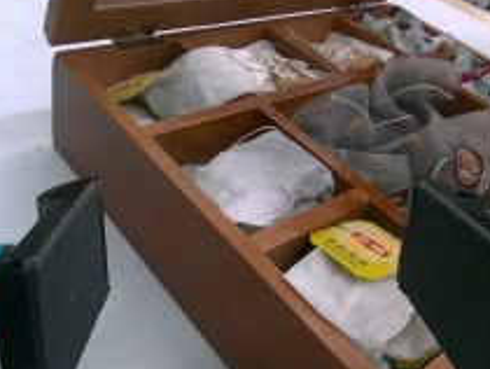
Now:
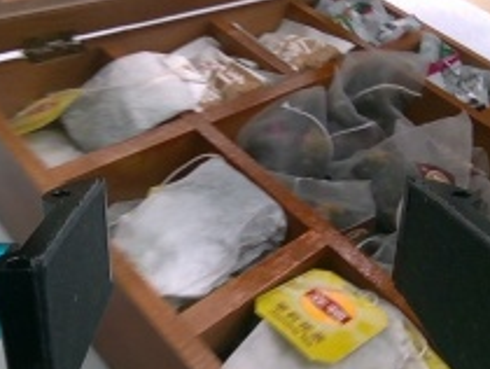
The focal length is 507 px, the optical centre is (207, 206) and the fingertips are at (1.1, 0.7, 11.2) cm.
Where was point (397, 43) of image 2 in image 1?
[433, 54]
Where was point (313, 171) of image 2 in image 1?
[358, 148]
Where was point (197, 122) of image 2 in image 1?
[259, 102]
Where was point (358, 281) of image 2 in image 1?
[395, 230]
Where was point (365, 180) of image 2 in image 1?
[404, 155]
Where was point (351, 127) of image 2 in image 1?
[391, 118]
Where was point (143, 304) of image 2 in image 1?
[220, 227]
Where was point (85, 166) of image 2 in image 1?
[167, 127]
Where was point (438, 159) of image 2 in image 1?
[468, 145]
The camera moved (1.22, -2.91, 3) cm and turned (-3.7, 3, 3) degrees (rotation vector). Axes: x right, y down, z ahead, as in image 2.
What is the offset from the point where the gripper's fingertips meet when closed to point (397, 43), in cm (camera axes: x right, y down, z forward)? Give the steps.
Same point in image 1: (433, 54)
Lens distortion: small
With the camera's turn undone = (433, 54) rotated by (3.7, -3, -3) degrees = (397, 10)
Shift in y = 10 − 43 = -33 px
Pixels from centre = 10 − 206 = -196 px
Depth = (focal length × move down − pixels from centre × move ahead) ÷ shift = (507 × (-2.91) − (-196) × 3) ÷ (-33) = (-1475.37 − (-588)) ÷ (-33) = -887.37 ÷ (-33) = 26.9 cm
Right of the camera = (x − centre x) × depth ÷ focal length = (397 − 207) × 26.9 ÷ 507 = 10.1 cm
Down from the camera = (y − centre y) × depth ÷ focal length = (43 − 206) × 26.9 ÷ 507 = -8.6 cm
Offset = (right, down, depth) − fingertips = (10.1, -8.6, 26.9) − (1.1, 0.7, 11.2) = (9.0, -9.3, 15.7) cm
If I closed now, would that point be between the fingertips? no
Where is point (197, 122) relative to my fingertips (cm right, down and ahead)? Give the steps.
Same point in image 1: (259, 102)
Lens distortion: small
With the camera's turn undone = (259, 102) rotated by (3.7, -3, -3) degrees = (226, 66)
Shift in y = 66 − 122 = -56 px
Pixels from centre = 66 − 206 = -140 px
Depth = (focal length × move down − pixels from centre × move ahead) ÷ shift = (507 × (-2.91) − (-140) × 3) ÷ (-56) = (-1475.37 − (-420)) ÷ (-56) = -1055.37 ÷ (-56) = 18.8 cm
Right of the camera = (x − centre x) × depth ÷ focal length = (197 − 207) × 18.8 ÷ 507 = -0.4 cm
Down from the camera = (y − centre y) × depth ÷ focal length = (122 − 206) × 18.8 ÷ 507 = -3.1 cm
Offset = (right, down, depth) − fingertips = (-0.4, -3.1, 18.8) − (1.1, 0.7, 11.2) = (-1.5, -3.8, 7.6) cm
If I closed now, would that point be between the fingertips? no
